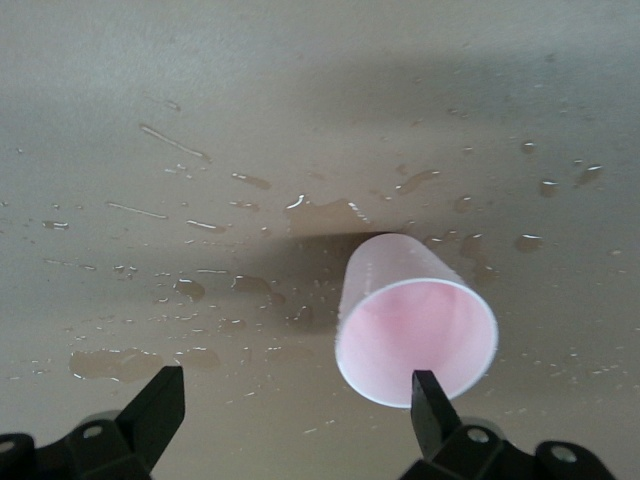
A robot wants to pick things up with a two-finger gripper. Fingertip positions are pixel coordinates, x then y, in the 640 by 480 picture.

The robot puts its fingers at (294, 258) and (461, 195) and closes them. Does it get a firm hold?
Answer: No

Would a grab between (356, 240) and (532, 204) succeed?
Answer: No

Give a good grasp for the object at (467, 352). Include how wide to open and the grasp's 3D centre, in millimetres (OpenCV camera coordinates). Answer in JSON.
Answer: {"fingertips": [[328, 336], [483, 289]], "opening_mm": 90, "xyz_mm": [45, 39, 218]}

